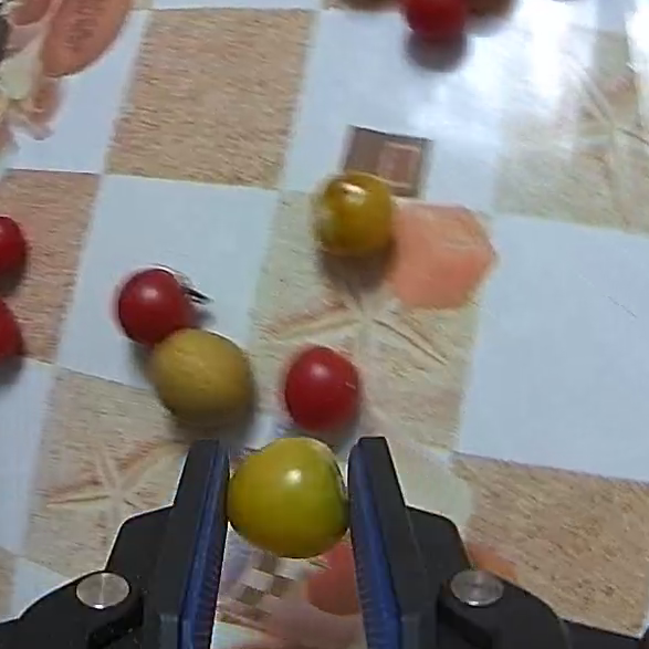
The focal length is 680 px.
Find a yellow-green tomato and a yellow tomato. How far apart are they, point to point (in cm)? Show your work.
Yellow-green tomato: pixel (285, 495), depth ≈ 11.2 cm
Yellow tomato: pixel (354, 213), depth ≈ 17.4 cm
Offset in the image plane ≈ 5.7 cm
Depth offset = 17.4 − 11.2 = 6.2 cm
Straight-line distance = √(offset in the image plane² + depth offset²) = √(5.7² + 6.2²) = 8.4 cm
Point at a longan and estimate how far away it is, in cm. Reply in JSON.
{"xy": [198, 375], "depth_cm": 17.2}
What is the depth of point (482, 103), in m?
0.19
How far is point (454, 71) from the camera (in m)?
0.19
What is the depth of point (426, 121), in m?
0.19
